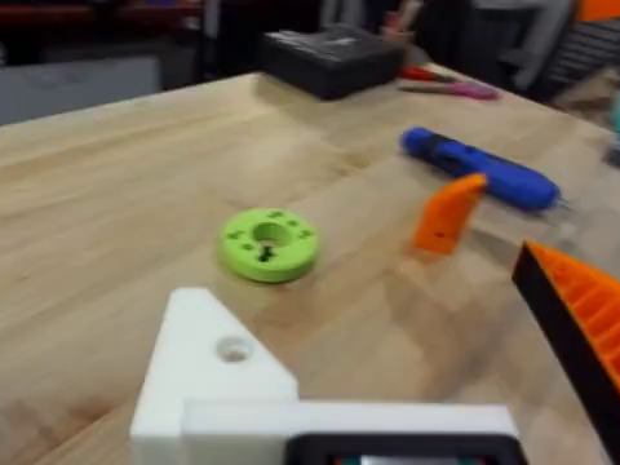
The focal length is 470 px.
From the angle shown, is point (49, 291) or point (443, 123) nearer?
point (49, 291)

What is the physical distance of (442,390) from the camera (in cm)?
34.5

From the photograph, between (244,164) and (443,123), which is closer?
(244,164)

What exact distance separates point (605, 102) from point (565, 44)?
37.6 centimetres

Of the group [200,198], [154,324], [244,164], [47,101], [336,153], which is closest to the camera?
[154,324]

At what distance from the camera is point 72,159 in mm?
506

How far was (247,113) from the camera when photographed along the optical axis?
2.200 ft

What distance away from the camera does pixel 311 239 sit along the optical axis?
1.401 ft

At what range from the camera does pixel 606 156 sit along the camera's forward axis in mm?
749

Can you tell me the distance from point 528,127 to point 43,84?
1.290m

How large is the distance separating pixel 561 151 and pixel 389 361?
0.548 meters

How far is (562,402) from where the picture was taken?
0.355 meters

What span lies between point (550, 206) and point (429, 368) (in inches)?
11.91

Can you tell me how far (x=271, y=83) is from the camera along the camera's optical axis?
77.6 cm

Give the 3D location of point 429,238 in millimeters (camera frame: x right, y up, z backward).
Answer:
(118, -6, -469)

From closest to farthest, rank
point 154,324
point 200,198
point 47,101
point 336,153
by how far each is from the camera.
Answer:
1. point 154,324
2. point 200,198
3. point 336,153
4. point 47,101

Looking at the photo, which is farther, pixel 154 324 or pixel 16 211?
pixel 16 211

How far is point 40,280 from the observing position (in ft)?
1.190

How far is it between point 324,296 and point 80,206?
24.9 cm

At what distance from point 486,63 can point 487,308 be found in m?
1.576

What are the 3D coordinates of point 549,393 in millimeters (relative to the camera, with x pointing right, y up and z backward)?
(181, -122, -360)

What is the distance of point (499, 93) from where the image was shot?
89.1 cm

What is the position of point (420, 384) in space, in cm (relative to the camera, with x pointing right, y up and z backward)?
(8.1, -11.1, -34.6)
